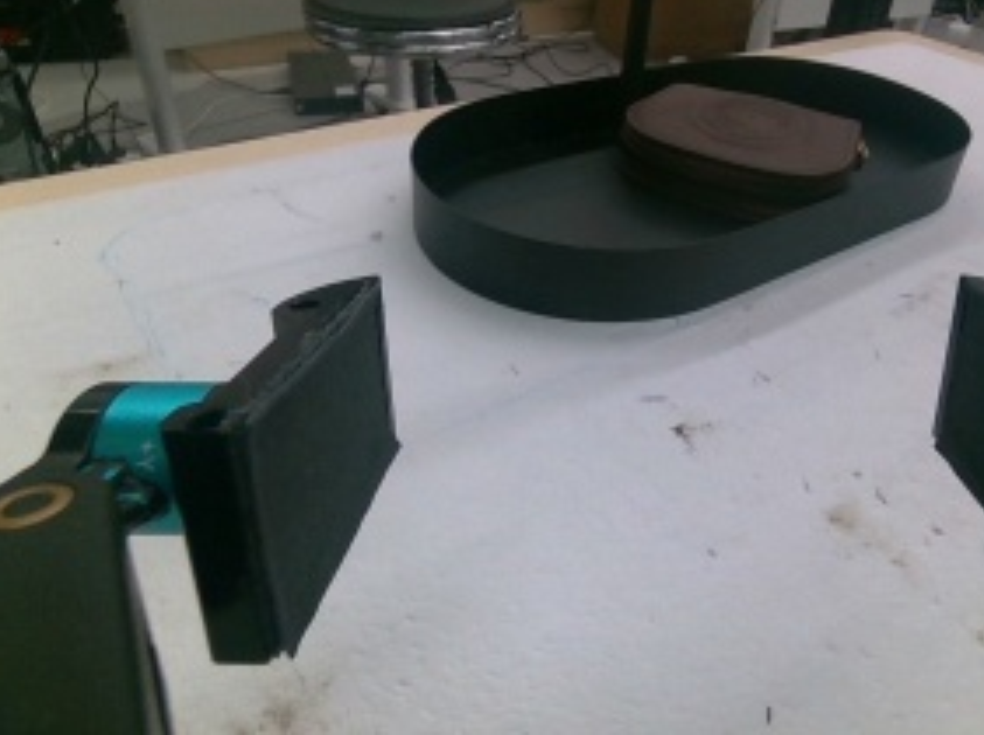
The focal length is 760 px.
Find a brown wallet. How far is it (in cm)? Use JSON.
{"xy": [737, 152], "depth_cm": 33.8}
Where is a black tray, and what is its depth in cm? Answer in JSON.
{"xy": [642, 253], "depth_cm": 25.8}
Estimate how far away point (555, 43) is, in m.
2.723
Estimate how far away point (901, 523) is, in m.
0.206
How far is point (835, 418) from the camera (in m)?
0.239
